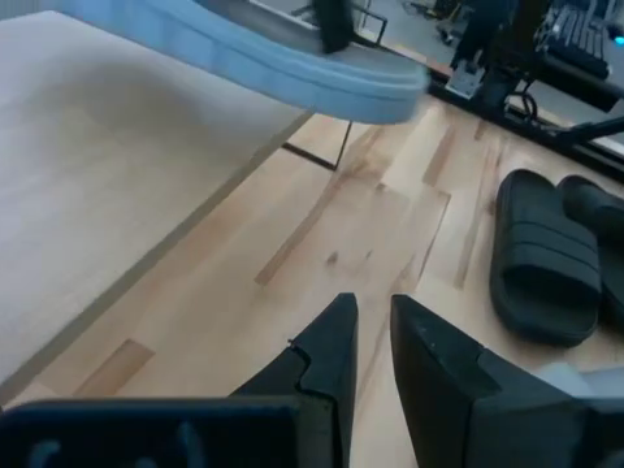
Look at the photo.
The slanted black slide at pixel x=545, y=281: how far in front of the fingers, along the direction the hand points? 11.3 inches
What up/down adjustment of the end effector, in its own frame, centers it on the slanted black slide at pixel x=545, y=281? 5.1 inches down
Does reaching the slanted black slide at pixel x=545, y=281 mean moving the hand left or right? Right
